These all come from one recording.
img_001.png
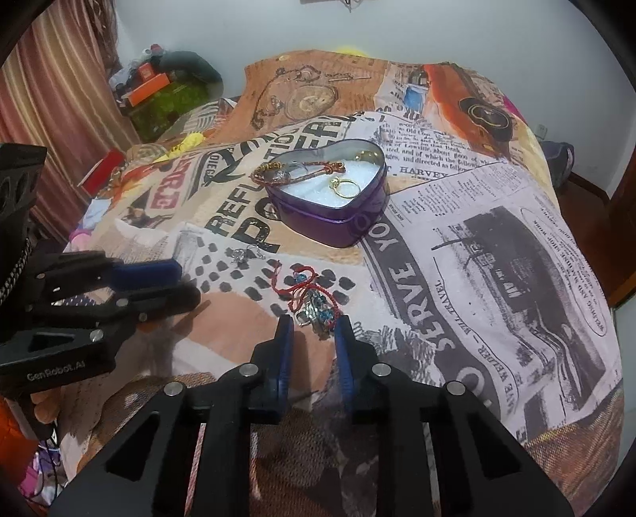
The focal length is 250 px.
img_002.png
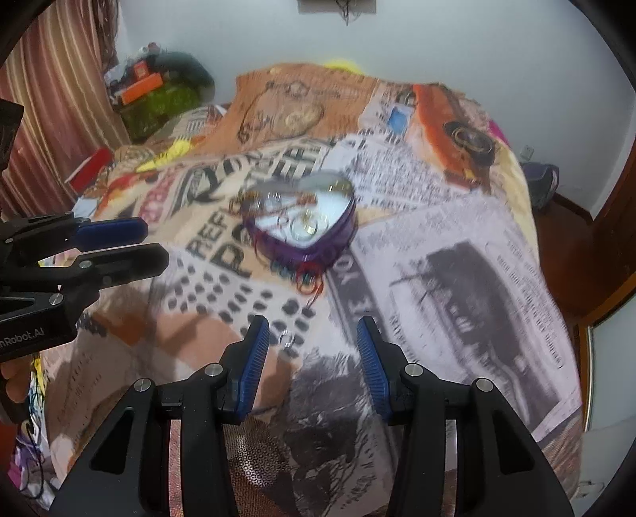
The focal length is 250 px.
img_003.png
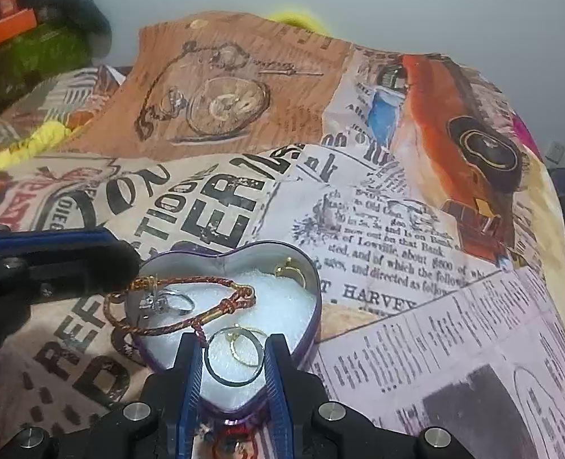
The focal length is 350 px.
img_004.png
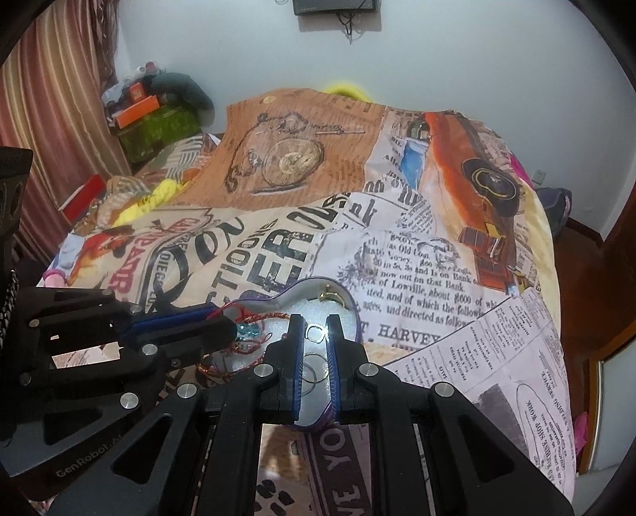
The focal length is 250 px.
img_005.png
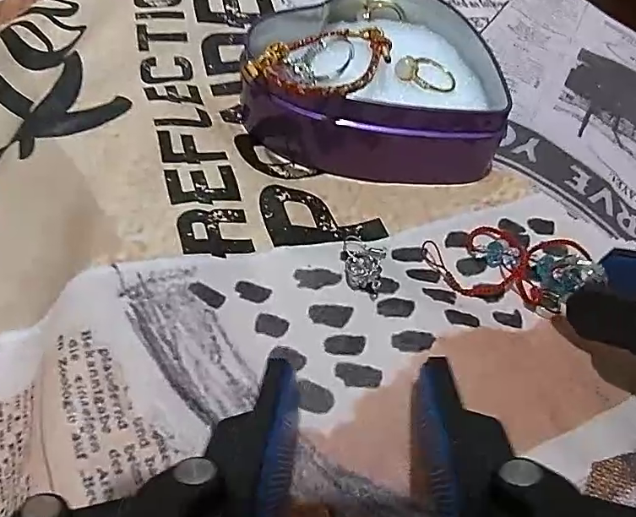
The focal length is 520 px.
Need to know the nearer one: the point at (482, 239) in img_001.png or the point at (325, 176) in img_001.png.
the point at (482, 239) in img_001.png
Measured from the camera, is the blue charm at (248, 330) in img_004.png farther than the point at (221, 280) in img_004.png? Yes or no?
no
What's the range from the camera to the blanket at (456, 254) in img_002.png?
roughly 18.5 centimetres
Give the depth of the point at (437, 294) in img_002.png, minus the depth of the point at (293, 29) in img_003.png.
-51.3 centimetres
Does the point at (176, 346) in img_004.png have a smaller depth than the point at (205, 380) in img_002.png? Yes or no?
no
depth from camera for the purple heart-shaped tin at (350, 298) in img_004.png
roughly 16.7 centimetres
